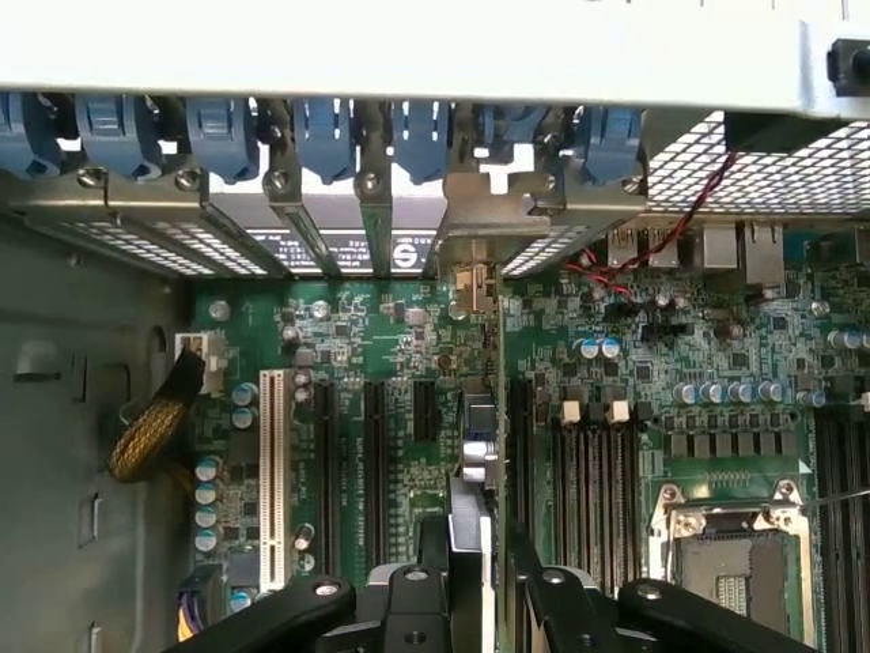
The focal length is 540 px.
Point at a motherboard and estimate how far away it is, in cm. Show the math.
Pixel: (666, 404)
Edge pixels: (192, 419), (818, 456)
Apparent size = √((818 − 192)² + (456 − 419)²) = 627 px
Physical size ≈ 27.6 cm
Distance from the camera = focal length × physical size / apparent size = 540 × 27.6 / 627 = 23.8 cm
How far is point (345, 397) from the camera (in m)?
0.225
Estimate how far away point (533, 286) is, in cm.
23.5
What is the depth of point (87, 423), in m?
0.157
